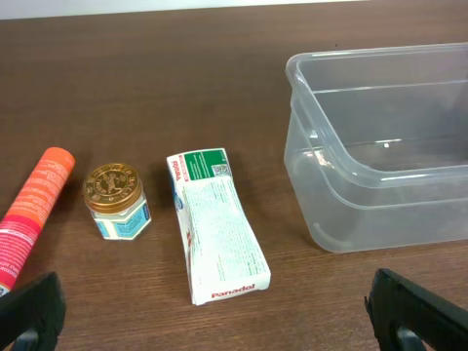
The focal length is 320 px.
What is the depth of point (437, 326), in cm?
6.7
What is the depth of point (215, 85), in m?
0.396
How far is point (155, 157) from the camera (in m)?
0.312
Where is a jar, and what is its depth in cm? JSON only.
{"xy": [115, 199], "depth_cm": 21.5}
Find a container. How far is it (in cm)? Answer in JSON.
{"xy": [399, 186], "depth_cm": 17.7}
